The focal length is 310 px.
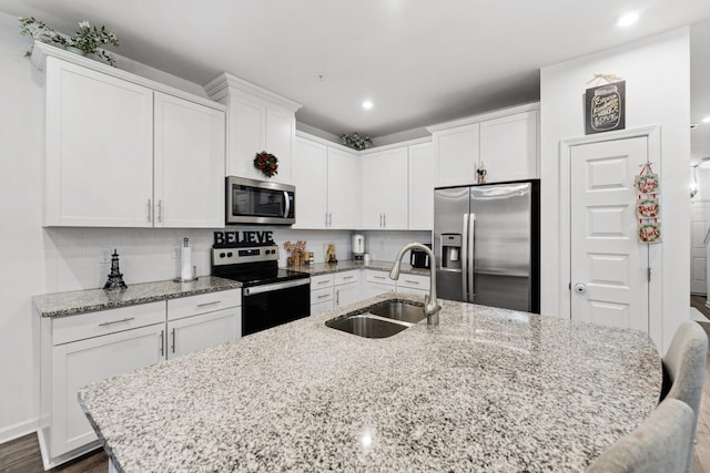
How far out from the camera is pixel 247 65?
2580 mm

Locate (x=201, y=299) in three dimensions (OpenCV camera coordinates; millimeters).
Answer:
(-1117, 460, 2275)

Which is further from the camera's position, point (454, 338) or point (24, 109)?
point (24, 109)

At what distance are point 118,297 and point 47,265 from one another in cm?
60

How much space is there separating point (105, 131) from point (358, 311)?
6.80 feet

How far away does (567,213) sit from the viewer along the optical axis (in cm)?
246

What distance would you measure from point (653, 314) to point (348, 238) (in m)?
3.26

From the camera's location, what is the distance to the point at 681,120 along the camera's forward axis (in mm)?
2090

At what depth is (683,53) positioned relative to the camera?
6.83 feet

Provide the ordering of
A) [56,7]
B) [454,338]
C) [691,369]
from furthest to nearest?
1. [56,7]
2. [454,338]
3. [691,369]

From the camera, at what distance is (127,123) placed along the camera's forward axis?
220 centimetres

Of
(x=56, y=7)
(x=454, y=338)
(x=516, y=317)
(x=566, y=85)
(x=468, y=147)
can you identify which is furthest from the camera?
(x=468, y=147)

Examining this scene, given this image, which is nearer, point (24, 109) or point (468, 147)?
point (24, 109)

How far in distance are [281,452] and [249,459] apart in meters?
0.06

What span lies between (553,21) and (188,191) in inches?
112

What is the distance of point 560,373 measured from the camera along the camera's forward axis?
94cm

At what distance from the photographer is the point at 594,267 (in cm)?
237

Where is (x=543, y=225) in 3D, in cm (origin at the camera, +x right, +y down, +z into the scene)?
(154, -9, 257)

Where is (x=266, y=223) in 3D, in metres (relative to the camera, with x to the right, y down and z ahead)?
(-0.86, -0.13, 3.04)

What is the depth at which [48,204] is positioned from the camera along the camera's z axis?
1.91 meters

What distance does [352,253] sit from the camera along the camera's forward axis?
14.7ft

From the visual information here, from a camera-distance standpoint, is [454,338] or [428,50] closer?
[454,338]

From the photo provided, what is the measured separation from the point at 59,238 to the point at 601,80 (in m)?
4.07
